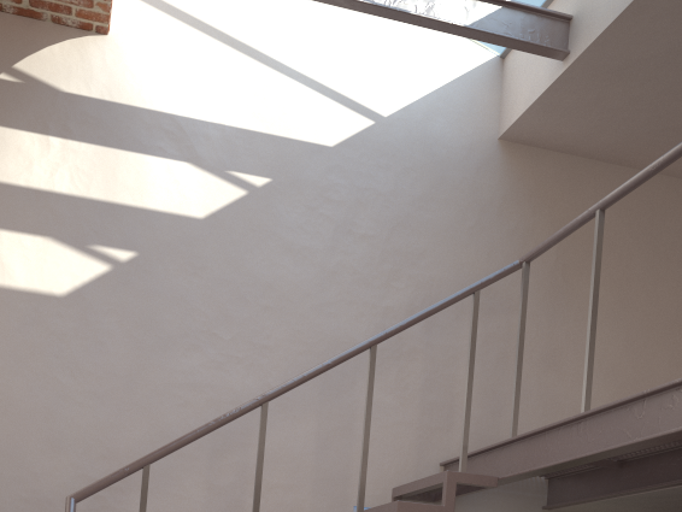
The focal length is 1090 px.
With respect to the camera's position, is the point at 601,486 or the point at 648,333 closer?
the point at 601,486

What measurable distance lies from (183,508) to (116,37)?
2.63 m

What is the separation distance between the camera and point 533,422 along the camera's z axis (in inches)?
266

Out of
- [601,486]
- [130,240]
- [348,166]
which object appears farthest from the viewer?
[348,166]

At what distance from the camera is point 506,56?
7.33 m

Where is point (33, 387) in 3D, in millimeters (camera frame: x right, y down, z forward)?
(-1672, 692, 6023)

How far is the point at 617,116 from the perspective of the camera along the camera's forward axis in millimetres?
6802

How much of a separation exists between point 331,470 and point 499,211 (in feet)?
6.36

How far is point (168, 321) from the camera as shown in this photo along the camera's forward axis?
633 centimetres

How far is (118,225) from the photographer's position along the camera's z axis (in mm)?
6416

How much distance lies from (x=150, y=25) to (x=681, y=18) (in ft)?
9.45

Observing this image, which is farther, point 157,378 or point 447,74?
point 447,74

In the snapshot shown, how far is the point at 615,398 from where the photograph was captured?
6943 millimetres

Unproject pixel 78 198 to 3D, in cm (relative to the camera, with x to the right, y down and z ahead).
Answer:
(-144, -29, 640)

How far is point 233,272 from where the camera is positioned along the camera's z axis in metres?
6.51

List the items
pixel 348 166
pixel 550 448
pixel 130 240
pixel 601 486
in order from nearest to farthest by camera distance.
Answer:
pixel 550 448
pixel 601 486
pixel 130 240
pixel 348 166

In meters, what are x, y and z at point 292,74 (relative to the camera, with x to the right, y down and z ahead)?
(-0.28, -1.00, 6.96)

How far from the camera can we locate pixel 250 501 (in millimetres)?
6140

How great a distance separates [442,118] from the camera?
23.5 ft

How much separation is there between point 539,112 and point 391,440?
2063 mm

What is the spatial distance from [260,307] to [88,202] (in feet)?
3.57

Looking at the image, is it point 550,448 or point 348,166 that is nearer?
point 550,448

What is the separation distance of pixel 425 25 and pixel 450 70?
1026 mm
